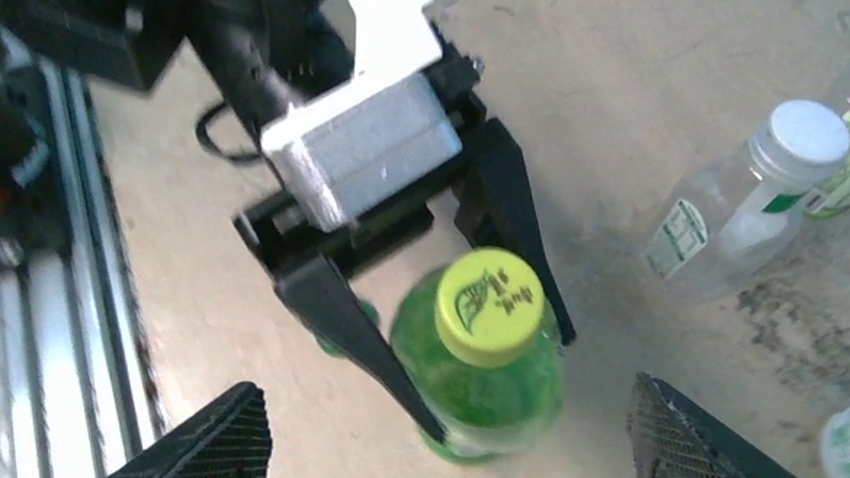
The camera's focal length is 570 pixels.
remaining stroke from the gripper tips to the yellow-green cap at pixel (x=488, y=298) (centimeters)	5.8
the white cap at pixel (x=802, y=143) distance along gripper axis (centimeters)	18.1
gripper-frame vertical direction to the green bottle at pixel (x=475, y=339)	down
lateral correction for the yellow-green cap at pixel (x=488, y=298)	right
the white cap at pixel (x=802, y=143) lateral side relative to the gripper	right
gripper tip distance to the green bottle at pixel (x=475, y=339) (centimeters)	5.7
